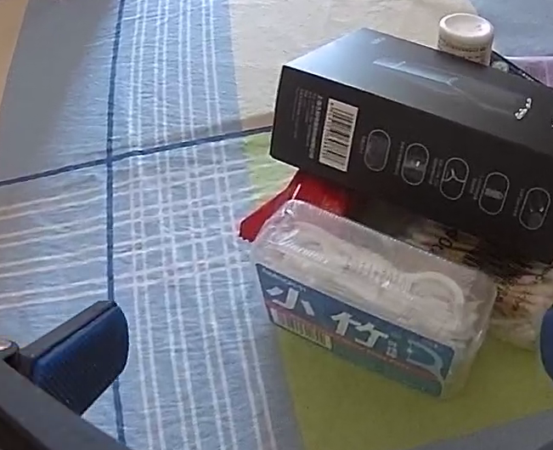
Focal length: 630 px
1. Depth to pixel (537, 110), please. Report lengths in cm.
The camera is 24.0cm from pixel (537, 110).
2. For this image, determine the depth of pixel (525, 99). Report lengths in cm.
About 24.8cm.
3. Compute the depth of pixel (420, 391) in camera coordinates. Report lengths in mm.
Close to 244mm.
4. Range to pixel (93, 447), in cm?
7.4cm from the camera.
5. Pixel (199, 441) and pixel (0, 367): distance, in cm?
16.7cm or so.
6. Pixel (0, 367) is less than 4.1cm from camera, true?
no
